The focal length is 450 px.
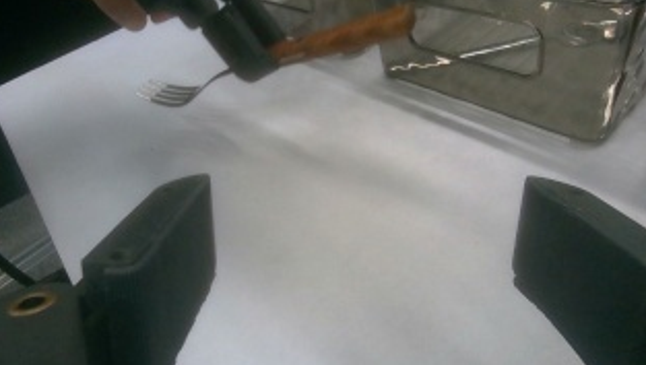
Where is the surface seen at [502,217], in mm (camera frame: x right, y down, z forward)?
(84, 16, 211)

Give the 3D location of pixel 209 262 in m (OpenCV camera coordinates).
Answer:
(-0.024, 0.017, 0.096)

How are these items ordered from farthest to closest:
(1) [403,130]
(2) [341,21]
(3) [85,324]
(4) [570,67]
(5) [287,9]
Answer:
(5) [287,9]
(2) [341,21]
(1) [403,130]
(4) [570,67]
(3) [85,324]

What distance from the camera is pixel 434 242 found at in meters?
0.210

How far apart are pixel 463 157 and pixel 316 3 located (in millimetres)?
172

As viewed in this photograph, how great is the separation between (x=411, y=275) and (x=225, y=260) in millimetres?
94

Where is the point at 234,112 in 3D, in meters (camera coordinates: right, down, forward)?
(-0.065, -0.052, 0.329)

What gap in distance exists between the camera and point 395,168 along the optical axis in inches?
9.86

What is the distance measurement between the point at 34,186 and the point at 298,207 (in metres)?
0.208

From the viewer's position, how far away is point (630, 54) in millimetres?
196

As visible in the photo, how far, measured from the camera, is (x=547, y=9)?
0.641 feet

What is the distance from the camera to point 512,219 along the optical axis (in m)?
0.209

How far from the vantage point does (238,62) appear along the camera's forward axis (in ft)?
0.790

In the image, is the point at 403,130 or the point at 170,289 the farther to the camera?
the point at 403,130

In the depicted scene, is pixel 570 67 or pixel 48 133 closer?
pixel 570 67

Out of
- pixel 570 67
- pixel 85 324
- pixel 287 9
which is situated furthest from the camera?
pixel 287 9

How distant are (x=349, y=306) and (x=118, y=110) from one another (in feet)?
0.907

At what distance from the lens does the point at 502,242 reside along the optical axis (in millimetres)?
202

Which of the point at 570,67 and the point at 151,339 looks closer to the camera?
the point at 151,339

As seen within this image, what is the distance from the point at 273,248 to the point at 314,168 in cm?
5.9

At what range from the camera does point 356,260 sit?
0.213 metres

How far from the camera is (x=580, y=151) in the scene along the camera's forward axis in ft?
0.745

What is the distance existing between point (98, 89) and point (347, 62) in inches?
9.28
